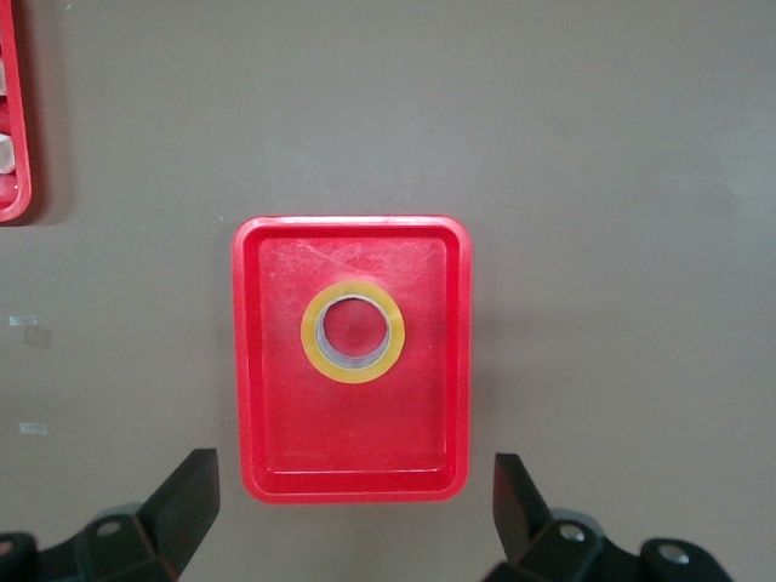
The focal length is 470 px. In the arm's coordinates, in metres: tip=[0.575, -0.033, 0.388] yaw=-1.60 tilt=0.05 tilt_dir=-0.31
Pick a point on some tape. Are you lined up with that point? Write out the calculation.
Tape: pixel (337, 366)
Going straight down, the gripper lands at: (374, 319)
Error right in the image ≈ -0.041 m
Error up in the image ≈ -0.045 m
Image right, in the arm's axes = (cos(yaw), sin(yaw)) = (cos(-1.60), sin(-1.60)) = (-0.029, -1.000)
Image up, in the arm's axes = (-sin(yaw), cos(yaw)) = (1.000, -0.029)
Move = error right · image right + error up · image up = -0.041 · (-0.029, -1.000) + (-0.045) · (1.000, -0.029) = (-0.044, 0.042) m
New position = tip + move = (0.575, -0.033) + (-0.044, 0.042) = (0.531, 0.009) m
Distance to move = √((-0.044)² + 0.042²) = 0.061 m
Lined up (within 0.02 m)? 0.061 ≥ 0.02, so no
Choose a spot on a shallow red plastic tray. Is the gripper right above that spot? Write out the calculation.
Shallow red plastic tray: pixel (324, 439)
Going straight down, the gripper lands at: (374, 319)
Error right in the image ≈ -0.065 m
Error up in the image ≈ -0.148 m
Image right, in the arm's axes = (cos(yaw), sin(yaw)) = (cos(-1.60), sin(-1.60)) = (-0.029, -1.000)
Image up, in the arm's axes = (-sin(yaw), cos(yaw)) = (1.000, -0.029)
Move = error right · image right + error up · image up = -0.065 · (-0.029, -1.000) + (-0.148) · (1.000, -0.029) = (-0.146, 0.069) m
New position = tip + move = (0.575, -0.033) + (-0.146, 0.069) = (0.429, 0.036) m
Distance to move = √((-0.146)² + 0.069²) = 0.161 m
Lined up (within 0.02 m)? 0.161 ≥ 0.02, so no
